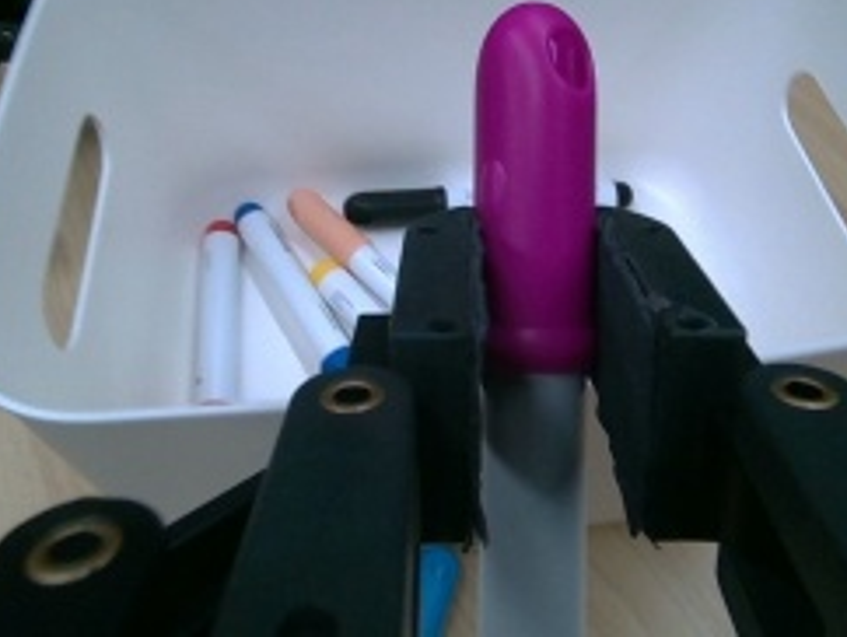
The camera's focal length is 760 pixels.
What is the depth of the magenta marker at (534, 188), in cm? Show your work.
Real size ≈ 1.5 cm
Edge pixels: (474, 187), (593, 190)
Size in pixels = √((593 − 474)² + (190 − 187)²) = 119 px
Distance = focal length × real size / size in pixels = 760 × 1.5 / 119 = 9.6 cm
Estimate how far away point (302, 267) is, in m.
0.336
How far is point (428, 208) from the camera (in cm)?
34.8
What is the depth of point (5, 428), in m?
0.291
